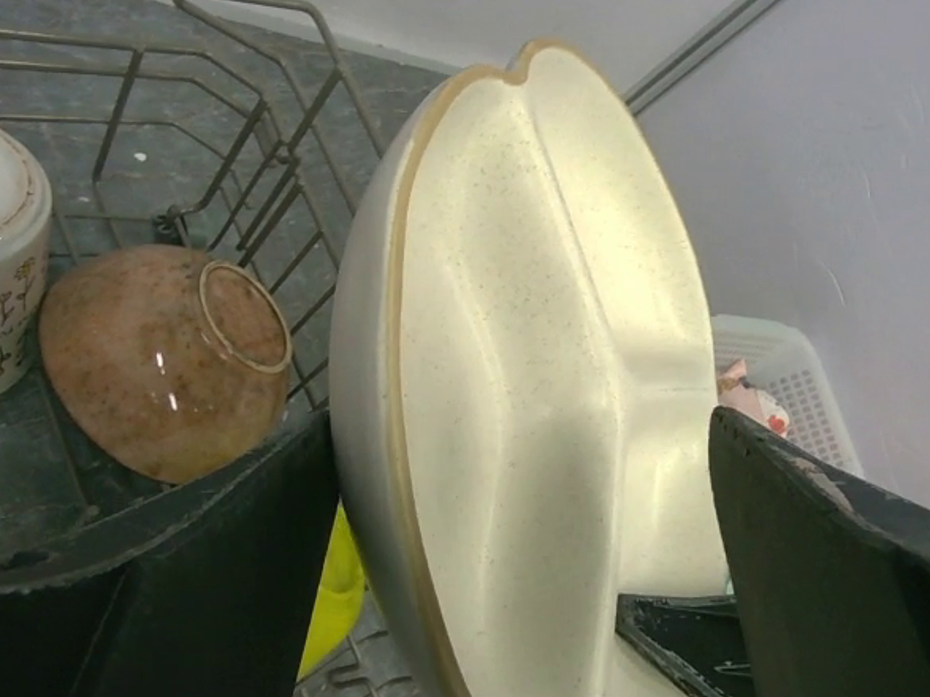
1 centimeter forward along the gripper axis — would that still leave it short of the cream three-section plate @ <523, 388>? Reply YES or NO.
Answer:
YES.
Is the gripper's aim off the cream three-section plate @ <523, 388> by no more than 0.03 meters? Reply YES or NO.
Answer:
YES.
